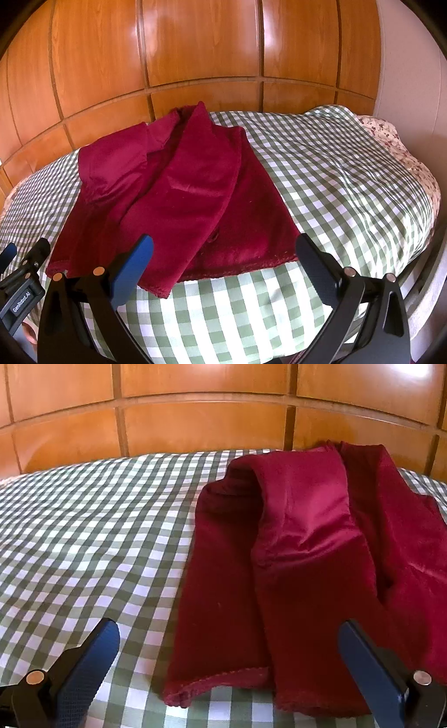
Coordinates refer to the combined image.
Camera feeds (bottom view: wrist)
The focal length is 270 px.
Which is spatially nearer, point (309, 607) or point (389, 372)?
point (309, 607)

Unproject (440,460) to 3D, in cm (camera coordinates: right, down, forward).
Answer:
(57.4, -22.9, 51.0)

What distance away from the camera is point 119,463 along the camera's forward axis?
50.7cm

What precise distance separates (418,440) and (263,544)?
571mm

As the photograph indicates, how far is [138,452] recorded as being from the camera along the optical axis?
0.595 m

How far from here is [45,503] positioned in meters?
0.409

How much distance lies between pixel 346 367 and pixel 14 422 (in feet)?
2.836

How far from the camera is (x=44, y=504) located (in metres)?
0.405

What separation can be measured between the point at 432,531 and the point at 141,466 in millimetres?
517

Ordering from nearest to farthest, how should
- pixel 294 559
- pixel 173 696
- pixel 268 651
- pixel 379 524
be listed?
pixel 173 696 → pixel 268 651 → pixel 294 559 → pixel 379 524

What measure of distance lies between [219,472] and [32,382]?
0.578 m

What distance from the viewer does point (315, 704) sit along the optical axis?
135 mm

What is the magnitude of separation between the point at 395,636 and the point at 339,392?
1.714 ft

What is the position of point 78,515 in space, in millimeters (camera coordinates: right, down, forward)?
(-225, -47, 373)

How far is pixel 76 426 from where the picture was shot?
555 millimetres

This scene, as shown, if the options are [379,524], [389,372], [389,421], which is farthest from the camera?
[389,421]

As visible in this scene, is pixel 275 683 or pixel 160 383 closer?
pixel 275 683

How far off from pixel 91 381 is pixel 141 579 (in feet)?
1.734

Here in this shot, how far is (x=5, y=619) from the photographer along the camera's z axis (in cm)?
20.6

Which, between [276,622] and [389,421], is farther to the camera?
[389,421]

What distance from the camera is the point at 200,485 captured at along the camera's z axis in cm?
44.0

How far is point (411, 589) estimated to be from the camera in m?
0.192

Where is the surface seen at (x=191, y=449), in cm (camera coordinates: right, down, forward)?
(-7.4, -22.0, 58.5)
